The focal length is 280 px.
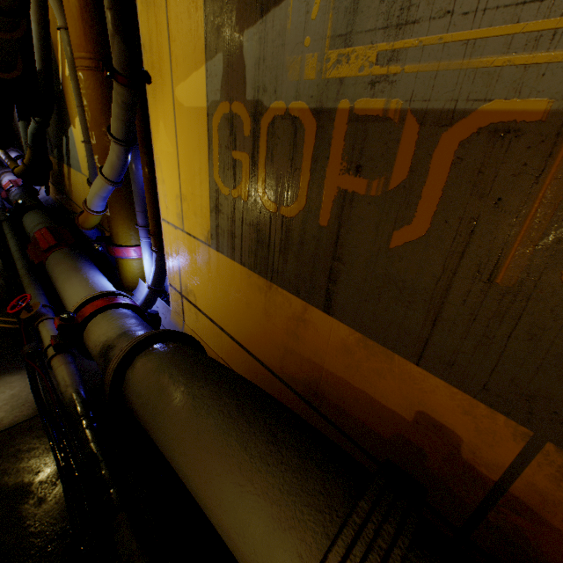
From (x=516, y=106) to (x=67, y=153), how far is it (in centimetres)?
926

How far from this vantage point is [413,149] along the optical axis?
1474 millimetres

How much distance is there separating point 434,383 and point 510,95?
4.96 feet

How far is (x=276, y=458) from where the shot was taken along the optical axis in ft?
4.70

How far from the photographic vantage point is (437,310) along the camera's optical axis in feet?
5.28

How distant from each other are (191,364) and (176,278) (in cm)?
234

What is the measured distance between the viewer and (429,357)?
1.72 metres

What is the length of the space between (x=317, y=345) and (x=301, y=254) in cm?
79

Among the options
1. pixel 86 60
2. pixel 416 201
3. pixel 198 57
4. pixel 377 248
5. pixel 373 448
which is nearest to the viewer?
pixel 416 201

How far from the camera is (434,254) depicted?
1541 mm

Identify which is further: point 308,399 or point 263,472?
point 308,399

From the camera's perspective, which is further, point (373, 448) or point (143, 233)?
point (143, 233)

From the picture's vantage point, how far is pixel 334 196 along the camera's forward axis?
189 centimetres

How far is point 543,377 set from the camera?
4.39 feet

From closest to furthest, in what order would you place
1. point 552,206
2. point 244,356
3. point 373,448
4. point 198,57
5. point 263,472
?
point 552,206 → point 263,472 → point 373,448 → point 198,57 → point 244,356

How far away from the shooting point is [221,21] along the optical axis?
2.20 m

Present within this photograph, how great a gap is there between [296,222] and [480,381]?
156 centimetres

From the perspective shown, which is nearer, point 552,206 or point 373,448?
point 552,206

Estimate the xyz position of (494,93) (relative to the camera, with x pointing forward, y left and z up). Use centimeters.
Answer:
(120, -91, 80)

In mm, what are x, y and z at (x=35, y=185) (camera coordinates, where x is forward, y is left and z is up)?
(9070, 7922, 3104)

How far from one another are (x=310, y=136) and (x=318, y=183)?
12.2 inches

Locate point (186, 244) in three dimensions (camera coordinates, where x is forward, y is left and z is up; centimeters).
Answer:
(369, 124, 48)

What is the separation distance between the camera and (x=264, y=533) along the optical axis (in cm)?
125
